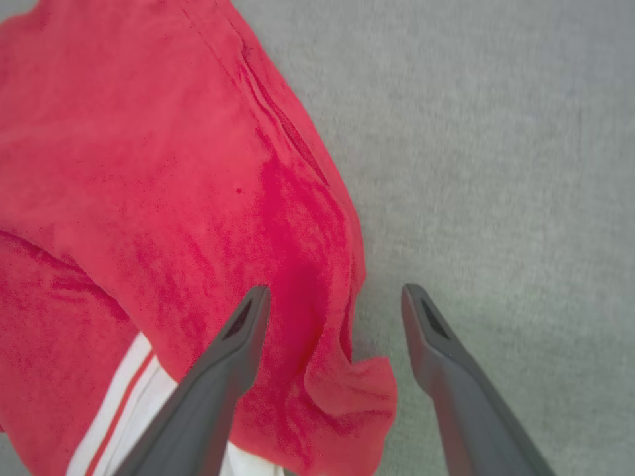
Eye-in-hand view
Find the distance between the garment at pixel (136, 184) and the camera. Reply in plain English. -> In this image, the depth of the garment at pixel (136, 184) is roughly 17.6 centimetres.
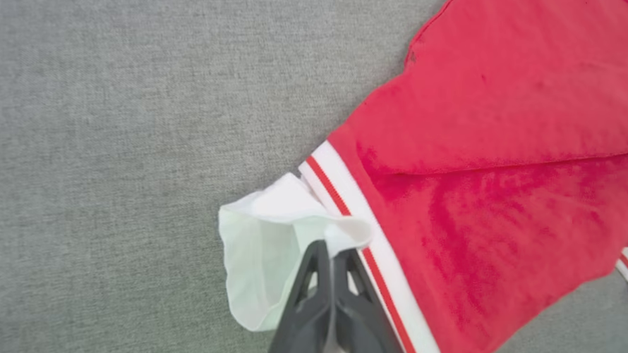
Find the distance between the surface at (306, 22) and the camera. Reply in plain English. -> In this image, the depth of the surface at (306, 22) is roughly 19.6 centimetres.
